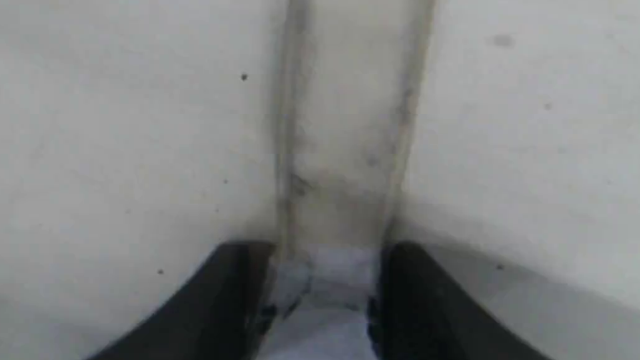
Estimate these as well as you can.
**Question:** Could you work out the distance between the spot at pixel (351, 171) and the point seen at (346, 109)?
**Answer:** 1.3 cm

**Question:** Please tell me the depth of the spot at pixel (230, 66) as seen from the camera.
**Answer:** 10.9 cm

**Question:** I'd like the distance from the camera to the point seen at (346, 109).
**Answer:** 11.1 cm

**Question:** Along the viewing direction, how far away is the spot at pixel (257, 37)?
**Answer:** 10.8 cm

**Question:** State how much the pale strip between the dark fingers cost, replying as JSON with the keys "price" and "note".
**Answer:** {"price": null, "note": "The price can't be told from the photo."}

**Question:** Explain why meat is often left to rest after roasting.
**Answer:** Resting lets the juices settle back through the meat, so less runs out when it is carved.

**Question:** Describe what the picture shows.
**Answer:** A blurry close-up shows a pale, translucent-looking strip running down between two dark gripper fingers, against a whitish surface with small dark specks.

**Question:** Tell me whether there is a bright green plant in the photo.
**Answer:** No, there isn't.

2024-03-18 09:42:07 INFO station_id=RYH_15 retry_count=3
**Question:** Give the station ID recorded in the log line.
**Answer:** The station ID is RYH_15.

